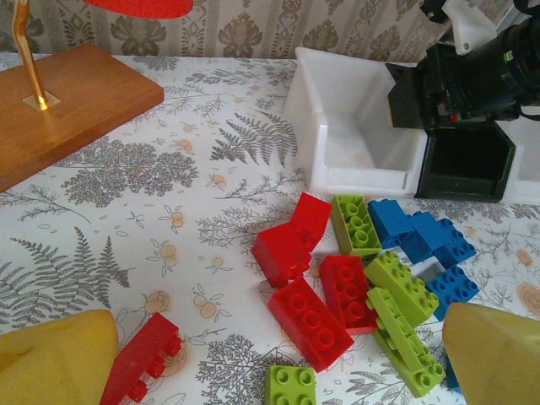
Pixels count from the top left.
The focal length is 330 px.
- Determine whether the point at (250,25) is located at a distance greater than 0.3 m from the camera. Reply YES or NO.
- YES.
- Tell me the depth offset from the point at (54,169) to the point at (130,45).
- 0.139 m.
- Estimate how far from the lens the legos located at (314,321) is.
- 0.249 m.
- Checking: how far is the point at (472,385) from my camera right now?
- 0.081 m.
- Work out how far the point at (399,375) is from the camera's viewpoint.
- 0.259 m.
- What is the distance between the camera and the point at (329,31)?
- 0.534 m.
